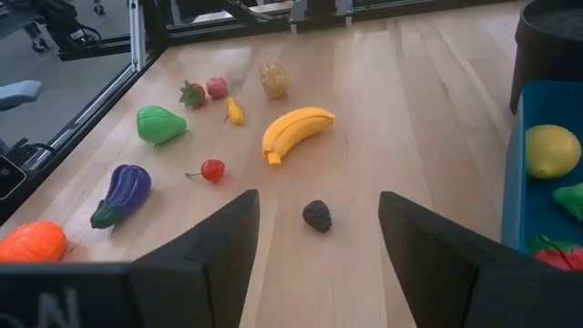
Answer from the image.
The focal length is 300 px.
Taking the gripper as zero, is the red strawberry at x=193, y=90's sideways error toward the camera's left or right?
Left.
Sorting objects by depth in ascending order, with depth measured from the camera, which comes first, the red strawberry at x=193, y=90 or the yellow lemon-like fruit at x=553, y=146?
The yellow lemon-like fruit.
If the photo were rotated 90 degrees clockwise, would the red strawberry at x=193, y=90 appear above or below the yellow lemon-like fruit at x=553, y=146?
Above.
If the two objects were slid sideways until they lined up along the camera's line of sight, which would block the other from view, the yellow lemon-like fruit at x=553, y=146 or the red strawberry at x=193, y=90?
The yellow lemon-like fruit.
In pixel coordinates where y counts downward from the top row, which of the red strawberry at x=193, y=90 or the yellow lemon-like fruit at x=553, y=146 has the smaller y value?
The red strawberry.
